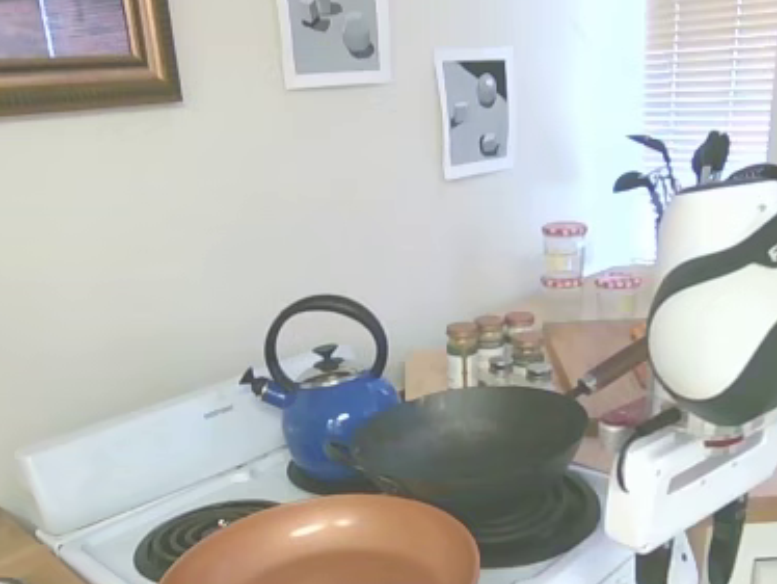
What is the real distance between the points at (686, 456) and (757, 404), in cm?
14.4
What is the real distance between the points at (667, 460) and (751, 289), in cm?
17.7
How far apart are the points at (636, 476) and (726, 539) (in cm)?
16.9
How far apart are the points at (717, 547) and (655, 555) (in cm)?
10.6
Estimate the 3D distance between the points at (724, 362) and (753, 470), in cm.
25.3
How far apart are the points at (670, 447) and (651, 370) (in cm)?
6.7
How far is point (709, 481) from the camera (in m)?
0.630
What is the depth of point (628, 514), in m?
0.591
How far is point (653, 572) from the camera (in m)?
0.640
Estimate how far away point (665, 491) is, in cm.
59.5
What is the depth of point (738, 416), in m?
0.476
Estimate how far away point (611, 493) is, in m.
0.600
